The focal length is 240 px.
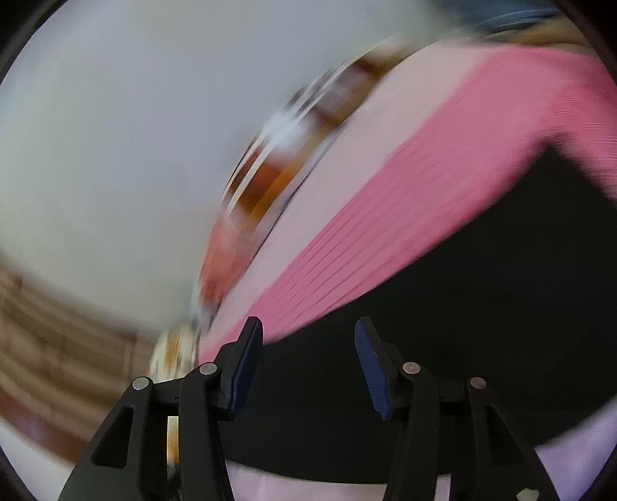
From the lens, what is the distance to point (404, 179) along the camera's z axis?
0.865ft

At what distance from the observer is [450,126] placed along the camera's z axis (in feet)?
0.710

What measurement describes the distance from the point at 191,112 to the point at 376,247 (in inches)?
22.44

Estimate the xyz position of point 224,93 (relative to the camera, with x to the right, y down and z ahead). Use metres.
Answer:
(-0.209, -0.421, 0.460)

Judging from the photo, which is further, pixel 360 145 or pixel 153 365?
pixel 153 365

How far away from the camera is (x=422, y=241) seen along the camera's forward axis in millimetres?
218

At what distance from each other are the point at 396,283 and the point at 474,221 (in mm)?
99

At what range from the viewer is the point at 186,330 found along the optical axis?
0.875 metres

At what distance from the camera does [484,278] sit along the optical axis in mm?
149

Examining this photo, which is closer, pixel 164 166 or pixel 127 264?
pixel 164 166

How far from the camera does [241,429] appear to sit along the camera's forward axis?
1.192 feet

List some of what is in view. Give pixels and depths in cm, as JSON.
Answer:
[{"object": "black pants", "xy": [444, 347], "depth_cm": 16.0}]

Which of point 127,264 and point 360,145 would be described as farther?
point 127,264

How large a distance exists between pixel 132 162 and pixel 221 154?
291 mm

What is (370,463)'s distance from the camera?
153 millimetres

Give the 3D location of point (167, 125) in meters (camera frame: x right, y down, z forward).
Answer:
(-0.375, -0.368, 0.480)

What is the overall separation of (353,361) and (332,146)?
16.76 inches

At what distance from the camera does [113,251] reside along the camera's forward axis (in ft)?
2.351
